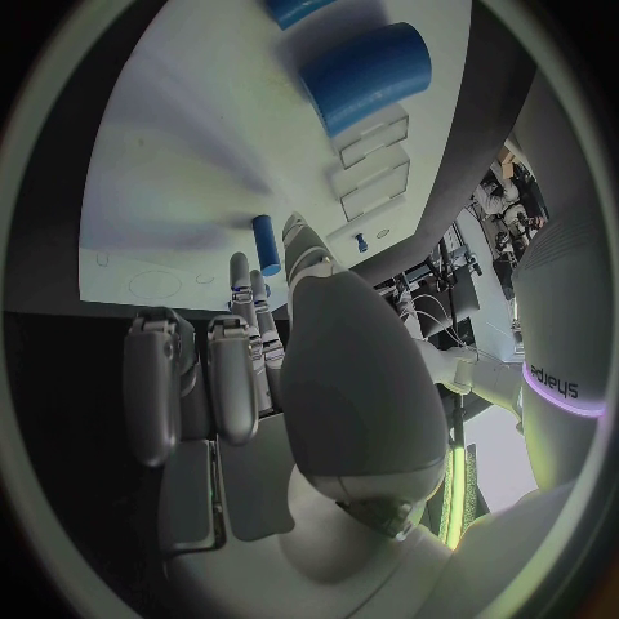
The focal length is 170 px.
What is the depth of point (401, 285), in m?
1.360
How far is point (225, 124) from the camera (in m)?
0.067
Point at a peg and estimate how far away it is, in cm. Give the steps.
Location: (267, 244)
Edges: (260, 215), (272, 275)
Span in pixels = √((272 - 260)² + (275 - 215)²) = 61 px
Actual span ≈ 4.6 cm
Distance = focal length × actual span / span in pixels = 170 × 4.6 / 61 = 12.8 cm
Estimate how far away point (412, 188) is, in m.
0.169
